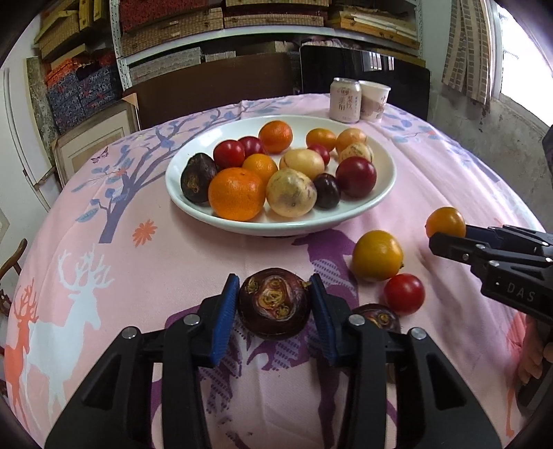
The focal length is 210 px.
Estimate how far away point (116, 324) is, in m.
0.12
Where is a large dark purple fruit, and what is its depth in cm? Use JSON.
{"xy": [273, 298], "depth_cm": 10.7}
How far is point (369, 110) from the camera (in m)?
0.36
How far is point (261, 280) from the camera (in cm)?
11.3
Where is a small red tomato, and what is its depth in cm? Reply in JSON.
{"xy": [404, 290], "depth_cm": 11.3}
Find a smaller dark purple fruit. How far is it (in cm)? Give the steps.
Pixel: (325, 183)
Opposite edges: (325, 173), (328, 209)
Size in pixels = √((328 - 325)² + (209 - 173)²) = 36 px
Actual size ≈ 3.2 cm
Distance = focal length · actual size / size in pixels = 210 · 3.2 / 36 = 18.7 cm
